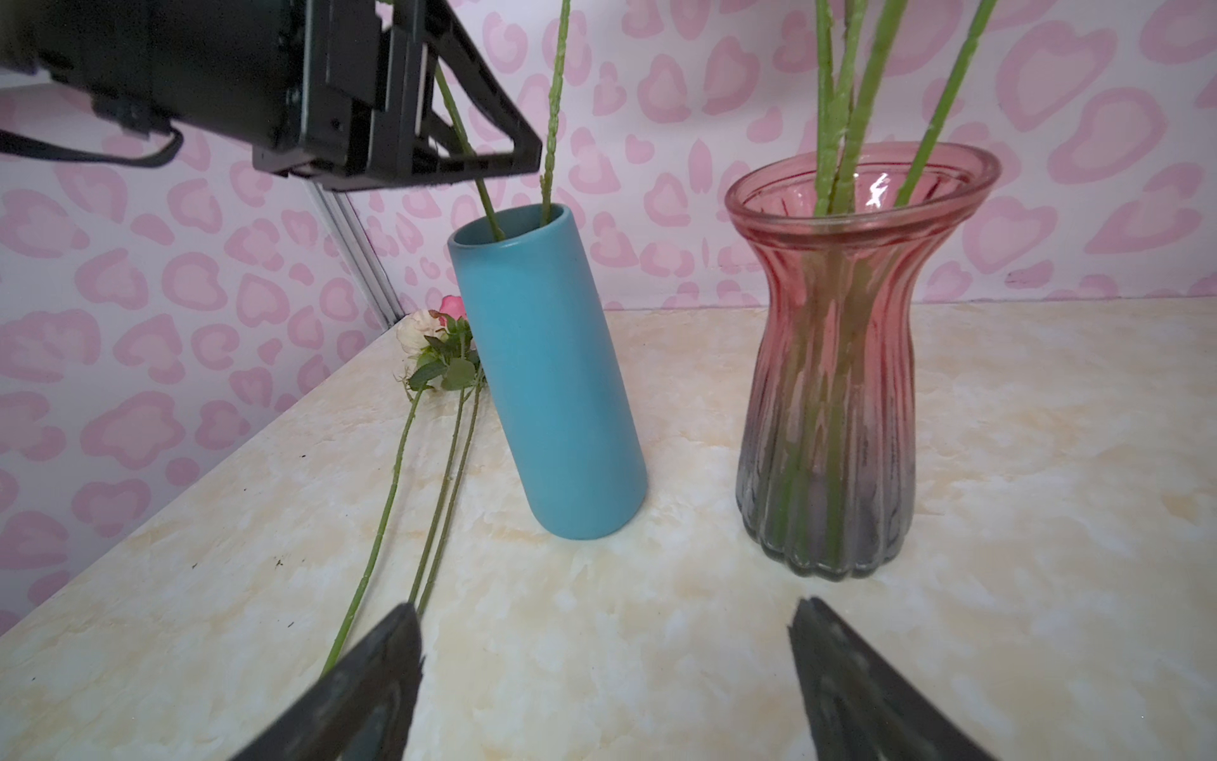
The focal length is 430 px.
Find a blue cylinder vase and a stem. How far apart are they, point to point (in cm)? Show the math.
Blue cylinder vase: pixel (530, 294), depth ≈ 22.4 cm
Stem: pixel (344, 630), depth ≈ 30.9 cm
Offset in the image plane ≈ 25.9 cm
Depth offset = 30.9 - 22.4 = 8.5 cm
Straight-line distance = √(offset in the image plane² + depth offset²) = √(25.9² + 8.5²) = 27.3 cm
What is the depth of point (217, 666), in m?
0.313
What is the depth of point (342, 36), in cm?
13.5
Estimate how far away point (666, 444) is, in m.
0.387
